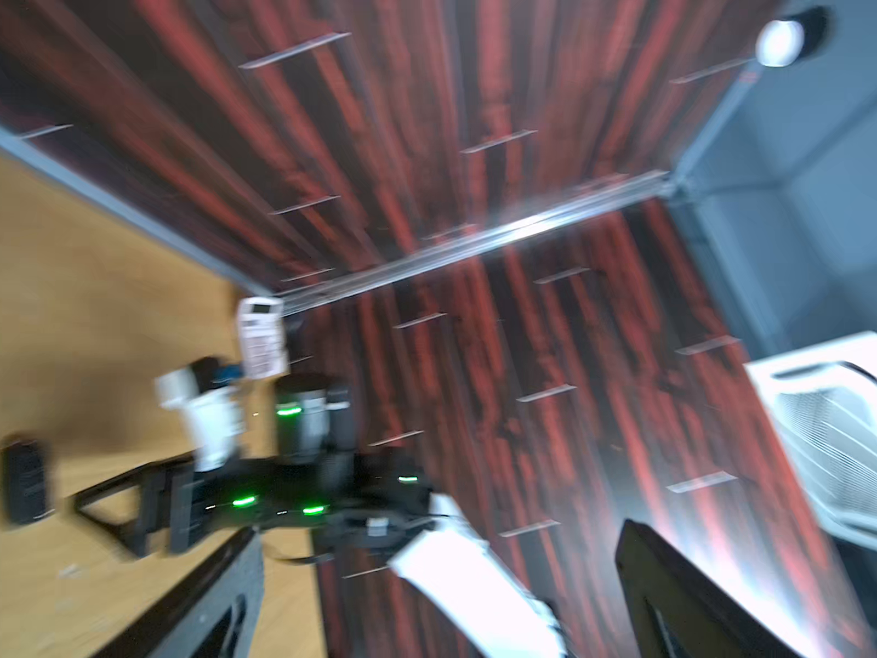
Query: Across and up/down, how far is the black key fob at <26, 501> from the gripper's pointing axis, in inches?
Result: left 14 in / down 7 in
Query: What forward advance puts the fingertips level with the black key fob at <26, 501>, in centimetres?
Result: 16 cm
